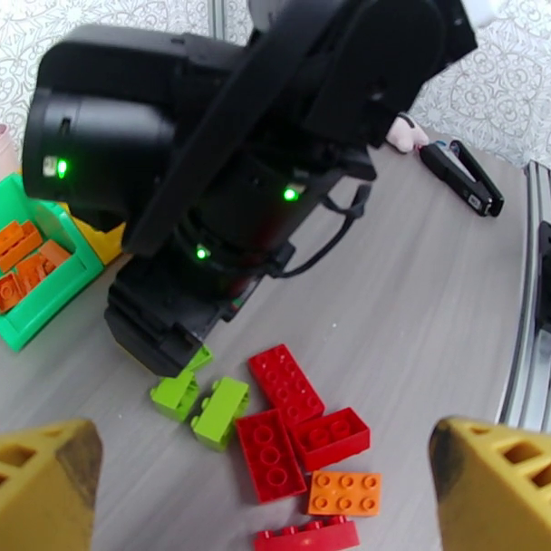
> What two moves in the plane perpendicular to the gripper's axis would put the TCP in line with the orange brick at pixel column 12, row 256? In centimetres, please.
left by 27.8, down by 7.4
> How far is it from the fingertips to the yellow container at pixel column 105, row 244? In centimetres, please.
29.3
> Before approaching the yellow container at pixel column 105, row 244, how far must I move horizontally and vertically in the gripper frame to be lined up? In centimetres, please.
left by 14.4, down by 5.4
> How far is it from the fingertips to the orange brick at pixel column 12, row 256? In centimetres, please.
39.1
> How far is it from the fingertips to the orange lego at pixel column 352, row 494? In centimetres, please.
16.9
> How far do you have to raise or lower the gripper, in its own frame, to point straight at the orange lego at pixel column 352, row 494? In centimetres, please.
down by 14.7
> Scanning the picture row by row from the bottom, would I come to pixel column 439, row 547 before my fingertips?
yes
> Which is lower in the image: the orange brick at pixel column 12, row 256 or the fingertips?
the fingertips
